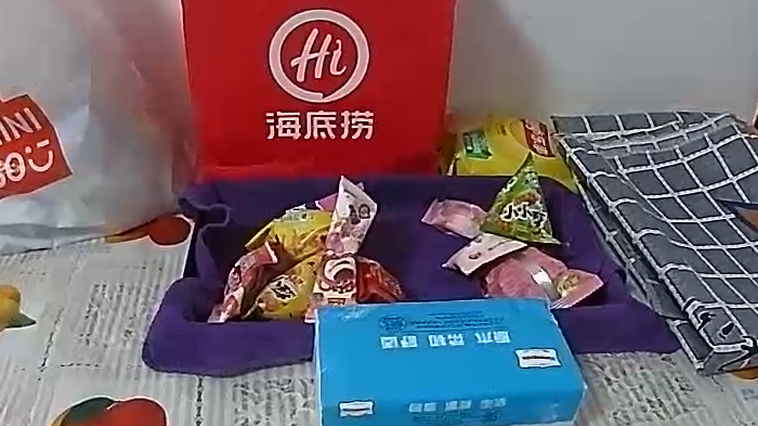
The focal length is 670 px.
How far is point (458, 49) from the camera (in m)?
0.67
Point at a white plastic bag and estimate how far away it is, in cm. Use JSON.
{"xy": [31, 140], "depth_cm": 48.5}
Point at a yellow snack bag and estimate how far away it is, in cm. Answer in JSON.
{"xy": [495, 145], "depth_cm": 64.9}
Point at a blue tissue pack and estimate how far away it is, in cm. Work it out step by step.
Position in the image: (453, 375)
Edge pixels: (317, 385), (578, 368)
Size in pixels = √((578 − 317)² + (385 − 368)²) = 262 px
Physical size ≈ 15.2 cm
Depth = focal length × physical size ÷ size in pixels = 670 × 15.2 ÷ 262 = 38.9 cm
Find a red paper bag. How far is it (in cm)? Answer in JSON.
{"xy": [321, 17], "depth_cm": 51.3}
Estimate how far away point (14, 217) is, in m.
0.51
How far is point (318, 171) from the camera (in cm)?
59.8
